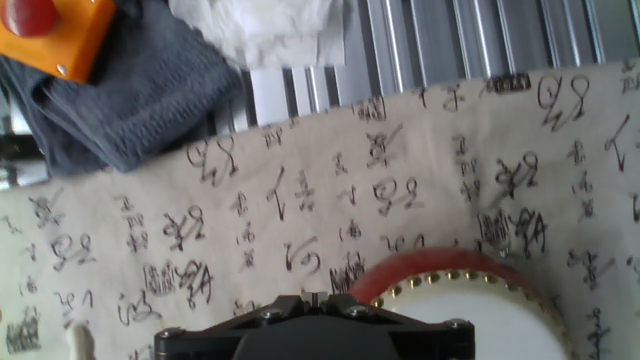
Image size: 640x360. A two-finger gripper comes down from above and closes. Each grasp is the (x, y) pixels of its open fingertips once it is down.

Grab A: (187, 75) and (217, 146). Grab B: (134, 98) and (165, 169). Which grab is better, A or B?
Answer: B

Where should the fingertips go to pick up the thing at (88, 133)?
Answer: [[124, 104], [129, 184]]

